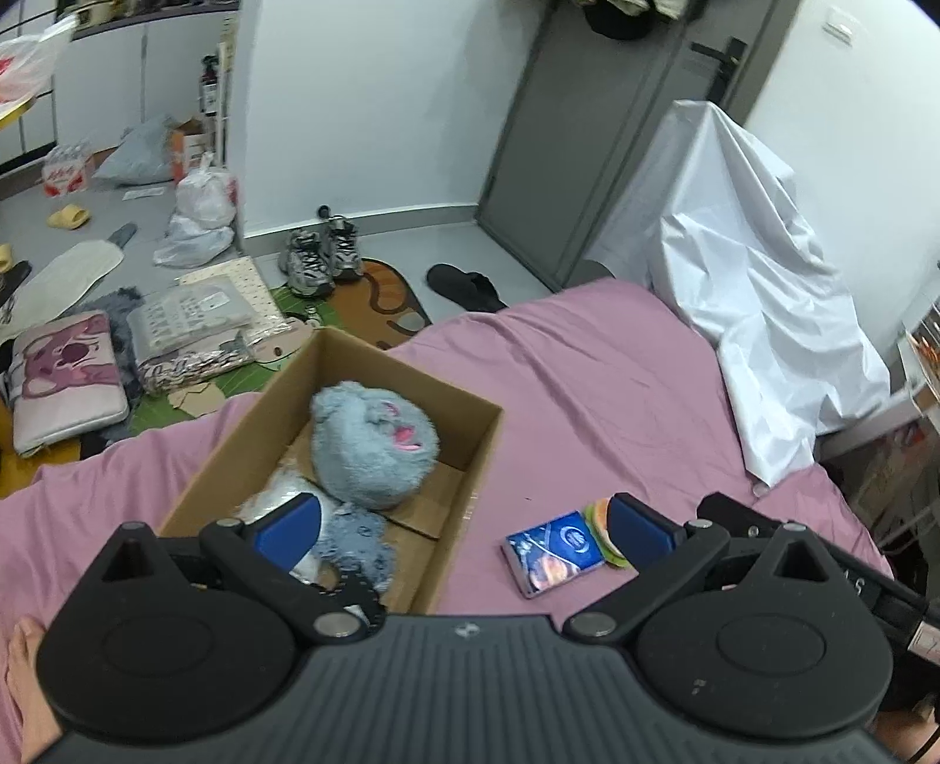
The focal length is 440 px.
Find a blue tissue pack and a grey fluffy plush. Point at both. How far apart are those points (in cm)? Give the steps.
Blue tissue pack: at (546, 555), depth ≈ 30.3 cm
Grey fluffy plush: at (373, 449), depth ≈ 27.0 cm
Offset in the image plane ≈ 14.4 cm
Depth offset = 30.3 − 27.0 = 3.3 cm
Distance = √(offset in the image plane² + depth offset²) = √(14.4² + 3.3²) = 14.8 cm
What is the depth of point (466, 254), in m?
1.407
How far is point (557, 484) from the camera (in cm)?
37.0
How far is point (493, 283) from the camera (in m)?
1.333
